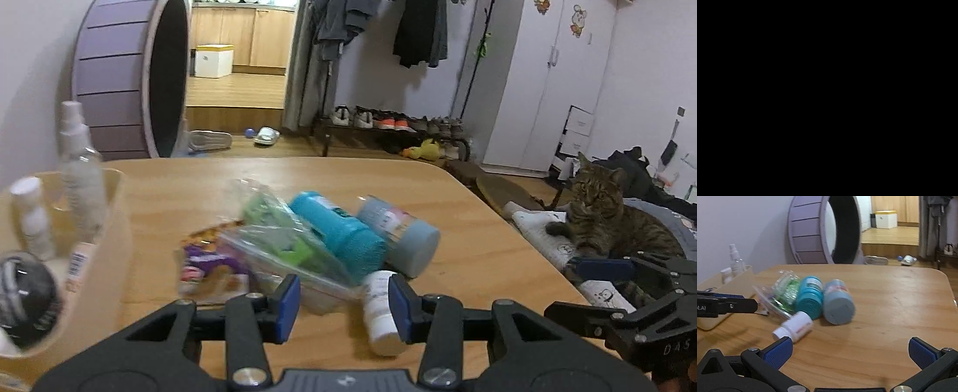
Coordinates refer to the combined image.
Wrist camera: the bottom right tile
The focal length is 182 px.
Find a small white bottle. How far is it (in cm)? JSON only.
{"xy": [794, 325], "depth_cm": 24.6}
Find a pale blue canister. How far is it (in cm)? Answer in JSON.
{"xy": [838, 303], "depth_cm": 26.8}
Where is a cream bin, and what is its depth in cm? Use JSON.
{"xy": [724, 289], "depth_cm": 31.3}
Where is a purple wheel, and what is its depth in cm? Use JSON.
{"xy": [820, 226], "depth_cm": 107.6}
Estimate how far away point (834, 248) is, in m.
1.873
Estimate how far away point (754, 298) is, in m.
0.399
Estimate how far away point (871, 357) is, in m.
0.221
